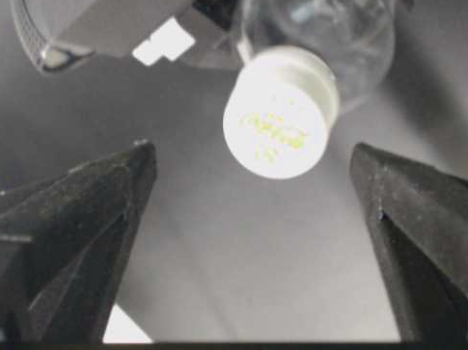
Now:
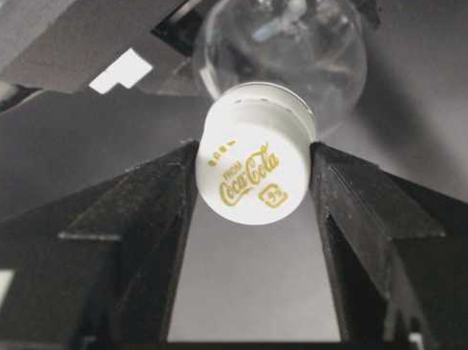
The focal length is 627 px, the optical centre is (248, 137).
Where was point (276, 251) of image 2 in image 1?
[308, 227]
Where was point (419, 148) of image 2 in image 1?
[450, 131]
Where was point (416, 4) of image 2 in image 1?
out of view
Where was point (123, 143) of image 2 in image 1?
[166, 117]
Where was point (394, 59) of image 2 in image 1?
[427, 42]
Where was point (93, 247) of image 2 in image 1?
on the gripper
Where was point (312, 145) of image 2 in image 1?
moved
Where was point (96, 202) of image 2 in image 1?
on the gripper
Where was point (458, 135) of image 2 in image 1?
out of view
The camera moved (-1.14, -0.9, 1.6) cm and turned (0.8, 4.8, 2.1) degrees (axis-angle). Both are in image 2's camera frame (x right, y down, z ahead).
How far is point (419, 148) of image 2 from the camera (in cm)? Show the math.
Same point in image 1: (450, 131)
Lens distortion: small
Corrected for the turn = (450, 131) rotated by (-0.8, -4.8, -2.1) degrees = (393, 134)
Disparity in x = 393 - 419 = -26 px
Pixels from centre = 393 - 248 = 145 px
Depth = (focal length * move right - pixels from centre * move ahead) / disparity = (627 * (-1.14) - 145 * 1.6) / (-26) = (-714.78 - 232) / (-26) = -946.78 / (-26) = 36.4 cm
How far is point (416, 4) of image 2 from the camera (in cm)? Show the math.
Same point in image 1: out of view, so can't triangulate
Depth ~ 33.3 cm
